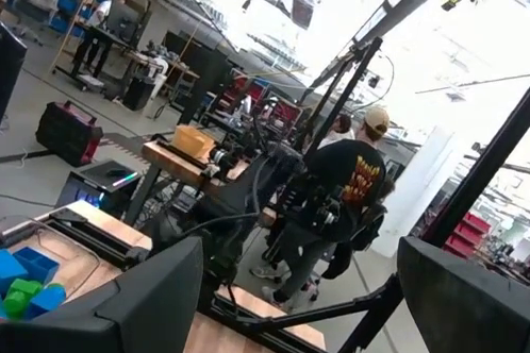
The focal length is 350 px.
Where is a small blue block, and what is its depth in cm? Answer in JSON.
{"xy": [42, 267], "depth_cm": 55.7}
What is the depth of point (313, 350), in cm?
82.8
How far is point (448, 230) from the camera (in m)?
0.70
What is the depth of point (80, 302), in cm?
6.4
